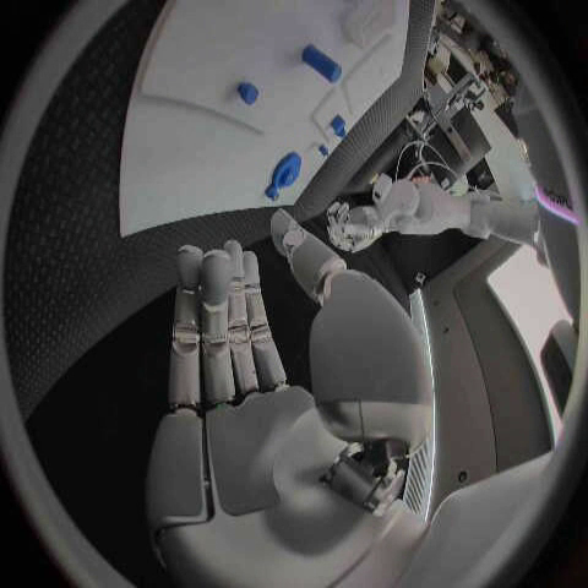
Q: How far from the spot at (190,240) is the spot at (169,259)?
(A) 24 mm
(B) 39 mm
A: B
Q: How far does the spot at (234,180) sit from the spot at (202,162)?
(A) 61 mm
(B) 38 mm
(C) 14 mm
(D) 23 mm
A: A
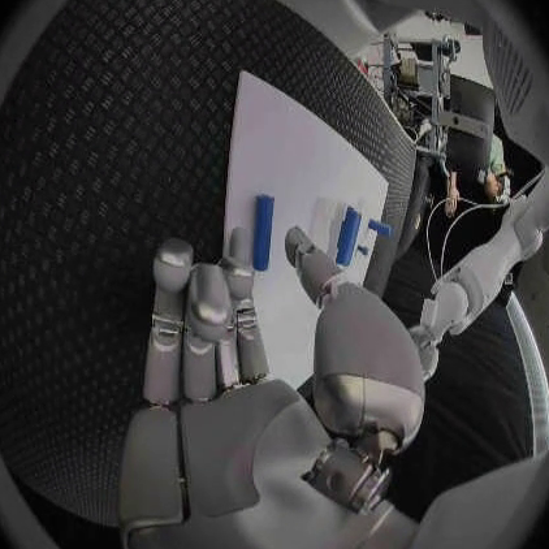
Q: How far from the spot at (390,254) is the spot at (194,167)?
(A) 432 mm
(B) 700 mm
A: B
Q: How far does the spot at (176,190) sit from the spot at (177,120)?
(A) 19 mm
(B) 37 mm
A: B
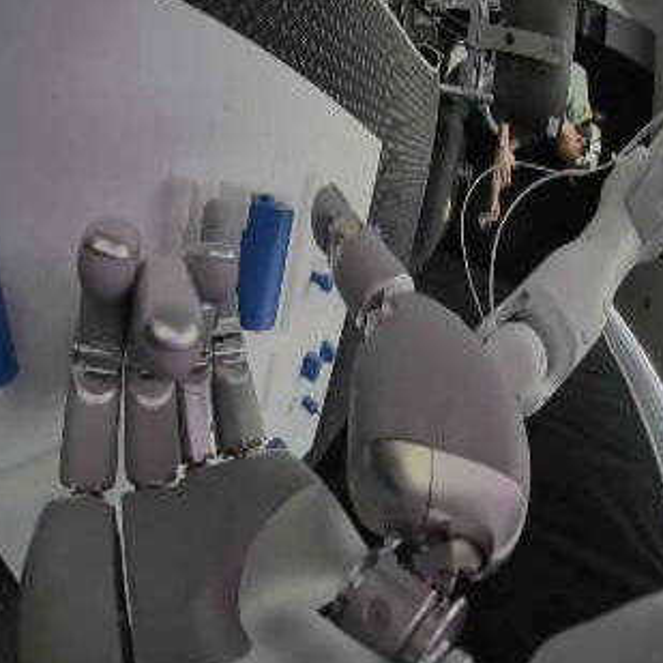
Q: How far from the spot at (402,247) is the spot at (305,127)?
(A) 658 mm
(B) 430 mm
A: B
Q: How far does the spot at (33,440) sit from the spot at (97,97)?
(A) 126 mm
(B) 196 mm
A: A
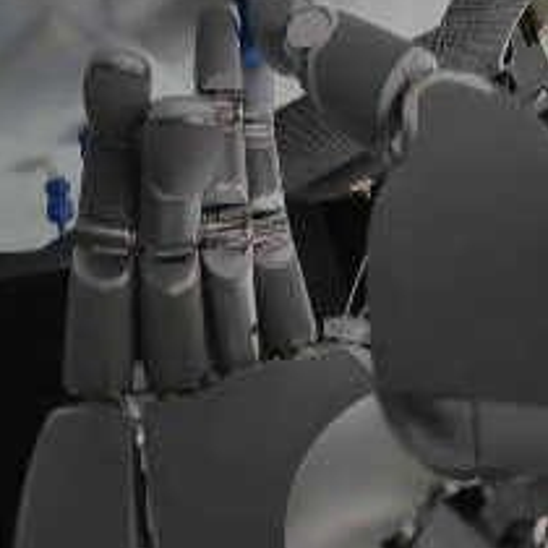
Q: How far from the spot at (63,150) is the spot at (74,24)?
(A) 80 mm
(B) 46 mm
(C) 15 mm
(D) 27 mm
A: A
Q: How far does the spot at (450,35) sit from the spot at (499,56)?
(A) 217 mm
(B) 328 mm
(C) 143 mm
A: A
